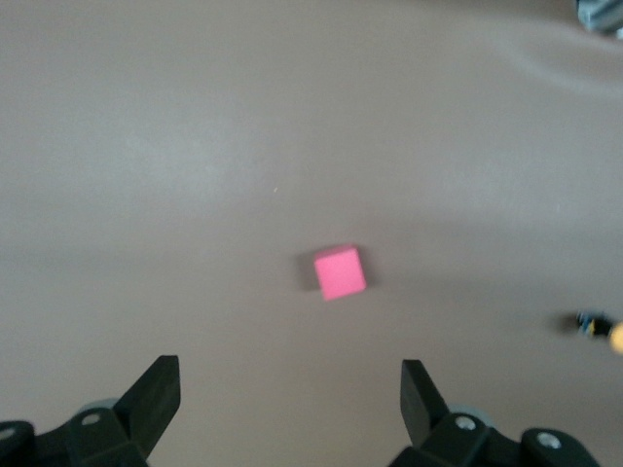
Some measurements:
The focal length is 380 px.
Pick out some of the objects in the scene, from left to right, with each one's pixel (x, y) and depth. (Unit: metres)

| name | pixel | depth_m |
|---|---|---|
| pink cube | [339, 269] | 0.528 |
| black and yellow object | [590, 324] | 0.579 |

